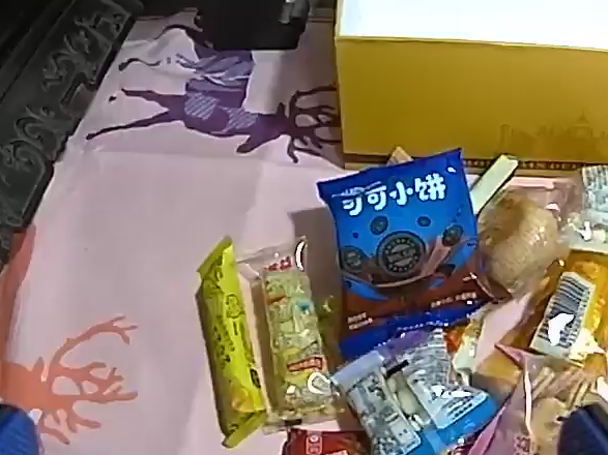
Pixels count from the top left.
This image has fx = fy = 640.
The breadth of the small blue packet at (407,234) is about 3 inches.
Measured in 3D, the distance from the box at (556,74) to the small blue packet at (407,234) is 6 inches.
